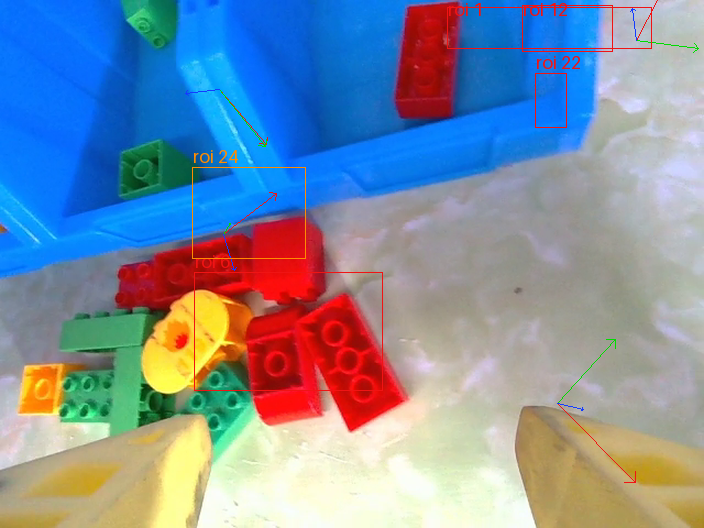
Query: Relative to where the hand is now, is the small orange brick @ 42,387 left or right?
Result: Left
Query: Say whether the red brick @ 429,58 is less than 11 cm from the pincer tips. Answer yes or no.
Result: No
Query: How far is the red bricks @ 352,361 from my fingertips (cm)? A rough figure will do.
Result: Roughly 13 cm
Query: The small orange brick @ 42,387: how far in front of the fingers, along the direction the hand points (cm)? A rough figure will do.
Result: Roughly 15 cm
